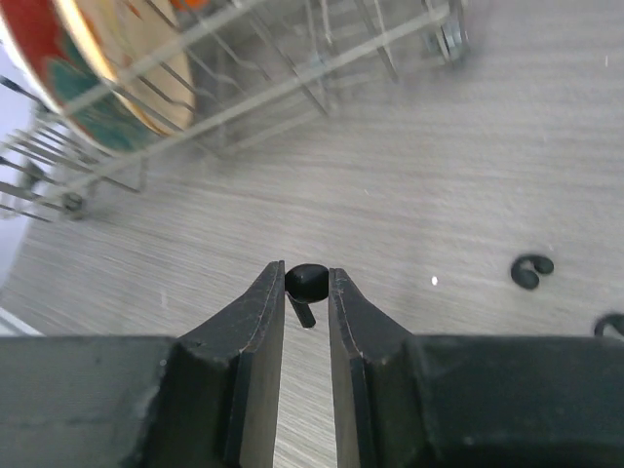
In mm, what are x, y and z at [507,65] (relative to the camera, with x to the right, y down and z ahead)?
(157, -136, 307)

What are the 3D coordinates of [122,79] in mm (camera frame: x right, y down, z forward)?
(-135, -109, 267)

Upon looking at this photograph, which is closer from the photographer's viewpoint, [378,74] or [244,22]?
[378,74]

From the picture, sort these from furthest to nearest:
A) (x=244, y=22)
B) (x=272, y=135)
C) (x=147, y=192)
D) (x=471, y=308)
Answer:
(x=147, y=192) → (x=244, y=22) → (x=272, y=135) → (x=471, y=308)

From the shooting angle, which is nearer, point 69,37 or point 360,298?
point 360,298

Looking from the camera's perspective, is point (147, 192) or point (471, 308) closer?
point (471, 308)

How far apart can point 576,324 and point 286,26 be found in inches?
15.02

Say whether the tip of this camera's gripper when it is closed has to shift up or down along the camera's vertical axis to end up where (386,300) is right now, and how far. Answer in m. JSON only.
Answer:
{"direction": "down", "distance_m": 0.035}

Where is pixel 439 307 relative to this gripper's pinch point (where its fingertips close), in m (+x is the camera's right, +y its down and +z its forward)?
(0.096, 0.037, 0.134)

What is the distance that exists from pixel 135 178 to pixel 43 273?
0.195 m

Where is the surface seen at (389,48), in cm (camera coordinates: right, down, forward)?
(7.2, -17.4, 35.7)

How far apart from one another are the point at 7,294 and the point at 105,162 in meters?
0.252

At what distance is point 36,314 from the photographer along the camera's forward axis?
19.65 inches

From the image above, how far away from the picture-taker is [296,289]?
0.480 ft

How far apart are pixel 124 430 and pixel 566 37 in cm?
37.5

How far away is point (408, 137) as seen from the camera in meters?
0.330

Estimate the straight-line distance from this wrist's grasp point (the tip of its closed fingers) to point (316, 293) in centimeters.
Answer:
0.7

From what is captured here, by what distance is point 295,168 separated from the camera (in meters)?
0.374

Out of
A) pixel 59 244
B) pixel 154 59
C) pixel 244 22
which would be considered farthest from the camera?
pixel 59 244

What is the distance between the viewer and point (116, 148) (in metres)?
0.346

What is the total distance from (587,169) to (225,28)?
391 mm

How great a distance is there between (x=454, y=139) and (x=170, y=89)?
10.90 inches

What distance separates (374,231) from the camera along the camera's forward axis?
1.054 feet

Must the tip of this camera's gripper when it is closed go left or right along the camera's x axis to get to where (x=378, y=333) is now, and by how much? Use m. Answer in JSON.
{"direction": "right", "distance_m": 0.017}

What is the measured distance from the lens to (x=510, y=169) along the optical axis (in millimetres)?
286

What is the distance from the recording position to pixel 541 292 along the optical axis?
0.257 meters

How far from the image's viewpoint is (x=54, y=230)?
53.1 centimetres
